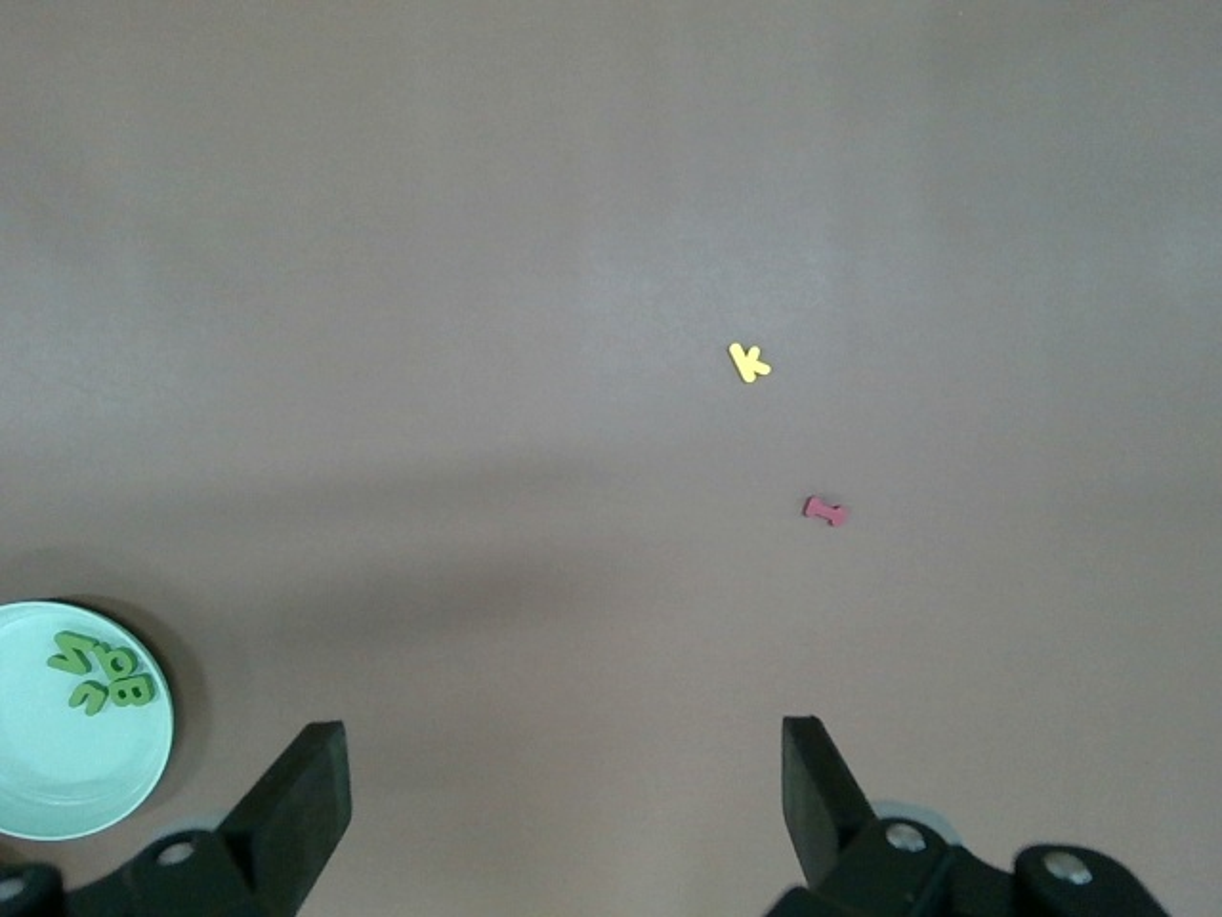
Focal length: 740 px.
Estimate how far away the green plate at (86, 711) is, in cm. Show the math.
Real size ≈ 18.6 cm
Edges: (86, 610), (86, 833)
Size in the image = 833 - 610 = 223 px
Distance = focal length * real size / size in the image = 740 * 18.6 / 223 = 61.7 cm
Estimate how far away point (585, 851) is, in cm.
63.7
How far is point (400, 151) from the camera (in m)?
0.567
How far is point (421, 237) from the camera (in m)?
0.574
